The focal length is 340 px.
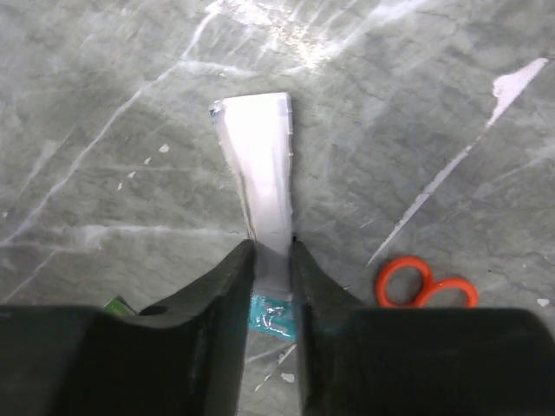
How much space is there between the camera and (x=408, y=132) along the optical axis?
130 mm

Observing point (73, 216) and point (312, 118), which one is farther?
point (73, 216)

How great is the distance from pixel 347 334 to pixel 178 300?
5.5 cm

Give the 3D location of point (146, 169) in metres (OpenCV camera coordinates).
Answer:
(-0.060, -0.016, 0.150)

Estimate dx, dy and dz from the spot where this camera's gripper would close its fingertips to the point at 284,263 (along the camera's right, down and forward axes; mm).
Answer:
(5, 6, 0)

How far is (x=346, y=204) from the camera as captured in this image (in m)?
0.142

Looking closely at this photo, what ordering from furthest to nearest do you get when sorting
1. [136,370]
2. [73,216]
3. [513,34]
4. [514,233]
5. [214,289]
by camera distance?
[73,216]
[514,233]
[513,34]
[214,289]
[136,370]

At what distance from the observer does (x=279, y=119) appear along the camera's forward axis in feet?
0.426

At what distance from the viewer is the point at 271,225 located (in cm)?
14.4

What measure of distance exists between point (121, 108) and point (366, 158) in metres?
0.104

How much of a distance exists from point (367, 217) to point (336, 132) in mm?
37

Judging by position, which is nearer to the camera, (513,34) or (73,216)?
(513,34)

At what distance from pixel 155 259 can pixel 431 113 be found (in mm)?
137

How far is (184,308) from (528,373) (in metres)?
0.065

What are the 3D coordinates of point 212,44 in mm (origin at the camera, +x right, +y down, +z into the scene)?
(-27, -62, 130)

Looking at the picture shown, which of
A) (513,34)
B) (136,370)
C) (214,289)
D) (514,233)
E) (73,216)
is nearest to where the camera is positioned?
(136,370)

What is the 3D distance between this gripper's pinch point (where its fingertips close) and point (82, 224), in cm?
9.4

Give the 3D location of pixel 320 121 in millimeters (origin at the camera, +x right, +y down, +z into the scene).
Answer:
(14, -33, 133)

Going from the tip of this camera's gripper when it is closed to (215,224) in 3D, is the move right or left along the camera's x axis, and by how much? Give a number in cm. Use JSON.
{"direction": "left", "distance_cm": 2.5}

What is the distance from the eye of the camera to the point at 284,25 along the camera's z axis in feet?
0.409

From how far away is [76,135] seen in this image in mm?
150

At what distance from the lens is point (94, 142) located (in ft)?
0.492

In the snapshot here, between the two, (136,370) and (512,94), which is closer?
(136,370)

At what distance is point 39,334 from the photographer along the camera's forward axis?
3.2 cm

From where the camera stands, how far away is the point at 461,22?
11.6 centimetres

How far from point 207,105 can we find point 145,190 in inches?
1.92

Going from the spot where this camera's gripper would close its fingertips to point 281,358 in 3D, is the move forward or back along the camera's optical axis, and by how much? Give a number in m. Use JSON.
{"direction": "forward", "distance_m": 0.022}
